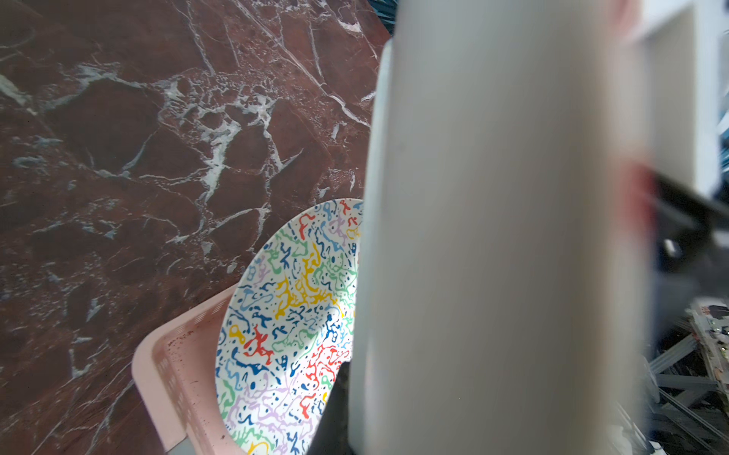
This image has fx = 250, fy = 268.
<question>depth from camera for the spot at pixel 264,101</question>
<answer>36.4 centimetres</answer>
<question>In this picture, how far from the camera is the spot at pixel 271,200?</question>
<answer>32.8 centimetres</answer>
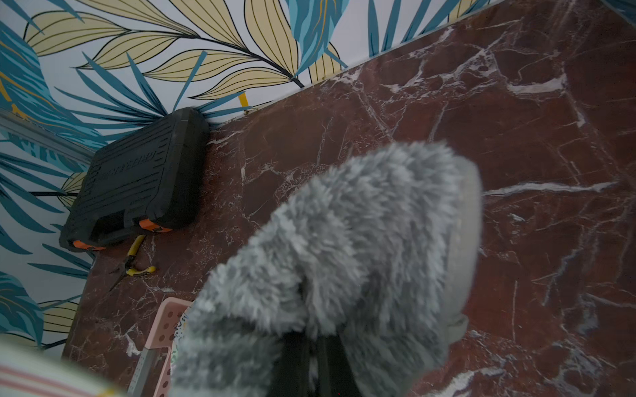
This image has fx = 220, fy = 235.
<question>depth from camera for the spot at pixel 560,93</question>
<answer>32.1 centimetres</answer>
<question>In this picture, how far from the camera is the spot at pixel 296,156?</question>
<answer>44.9 centimetres</answer>
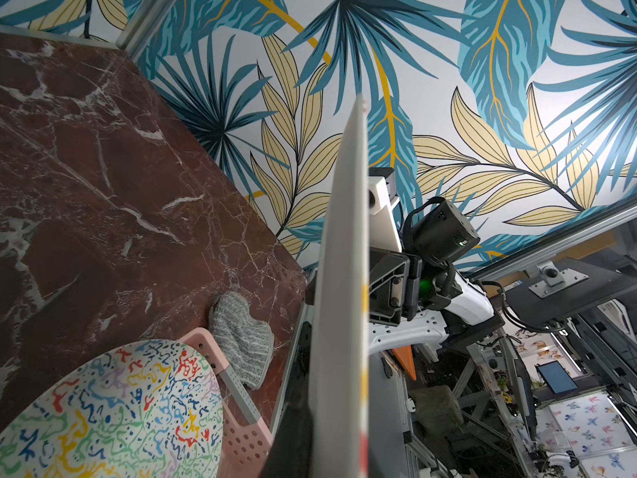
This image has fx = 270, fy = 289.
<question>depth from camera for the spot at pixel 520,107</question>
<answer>60.0 centimetres</answer>
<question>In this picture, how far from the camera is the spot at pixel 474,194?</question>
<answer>70.1 centimetres</answer>
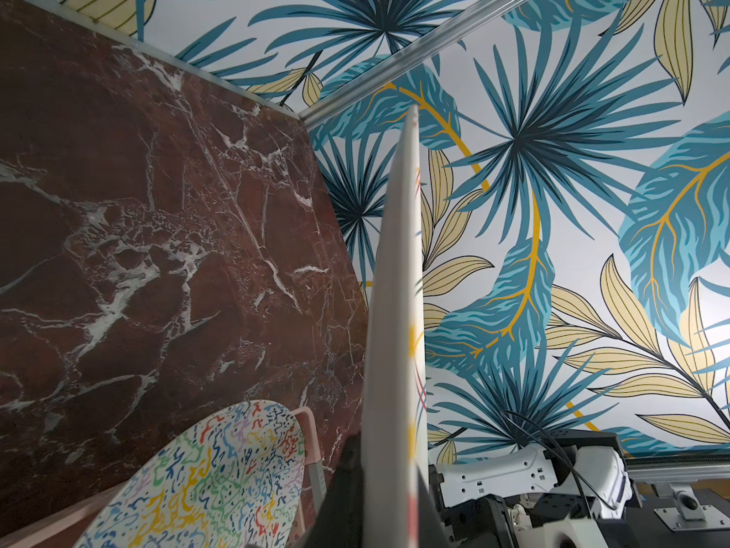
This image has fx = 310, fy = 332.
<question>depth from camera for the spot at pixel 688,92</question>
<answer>54.8 centimetres</answer>
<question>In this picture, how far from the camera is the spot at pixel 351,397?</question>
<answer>64.5 centimetres</answer>
